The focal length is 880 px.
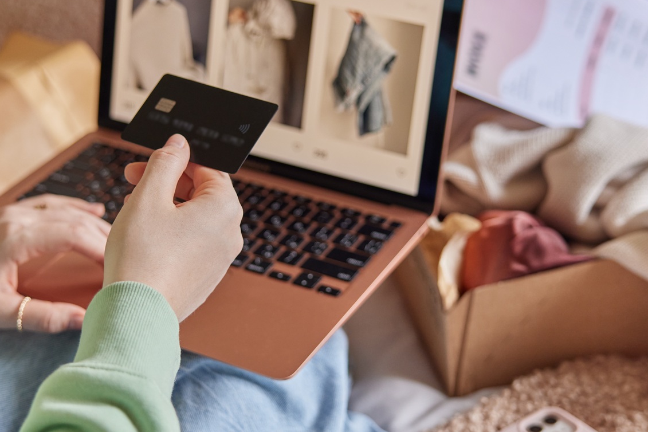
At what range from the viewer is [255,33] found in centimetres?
77

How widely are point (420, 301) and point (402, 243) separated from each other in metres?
0.10

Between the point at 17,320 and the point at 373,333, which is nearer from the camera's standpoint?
the point at 17,320

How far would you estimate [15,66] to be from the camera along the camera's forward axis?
0.96 metres

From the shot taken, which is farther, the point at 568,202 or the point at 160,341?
the point at 568,202

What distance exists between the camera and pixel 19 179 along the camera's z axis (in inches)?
34.6

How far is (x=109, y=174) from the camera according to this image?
800 mm

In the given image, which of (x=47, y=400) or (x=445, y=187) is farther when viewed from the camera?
(x=445, y=187)

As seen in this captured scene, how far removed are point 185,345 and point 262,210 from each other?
0.18m

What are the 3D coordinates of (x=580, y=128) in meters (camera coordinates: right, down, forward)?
(0.24, -0.08, 0.84)

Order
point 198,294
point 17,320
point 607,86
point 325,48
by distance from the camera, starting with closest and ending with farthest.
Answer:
point 198,294 < point 17,320 < point 325,48 < point 607,86

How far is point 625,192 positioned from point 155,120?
440 mm

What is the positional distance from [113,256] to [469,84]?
584mm

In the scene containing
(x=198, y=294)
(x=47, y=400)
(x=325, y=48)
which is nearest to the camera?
(x=47, y=400)

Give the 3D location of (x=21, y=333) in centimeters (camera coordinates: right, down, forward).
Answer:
(-23, 9, 65)

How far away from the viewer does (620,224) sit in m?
0.76

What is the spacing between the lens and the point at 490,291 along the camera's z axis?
0.70 meters

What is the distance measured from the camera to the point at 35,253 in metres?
0.63

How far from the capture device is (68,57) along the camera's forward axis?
98 centimetres

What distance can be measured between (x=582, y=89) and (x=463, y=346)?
0.39 m

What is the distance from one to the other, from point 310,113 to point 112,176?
0.19 meters

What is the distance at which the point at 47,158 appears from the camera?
93 centimetres

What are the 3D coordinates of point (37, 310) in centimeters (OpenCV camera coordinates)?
(-20, 7, 61)
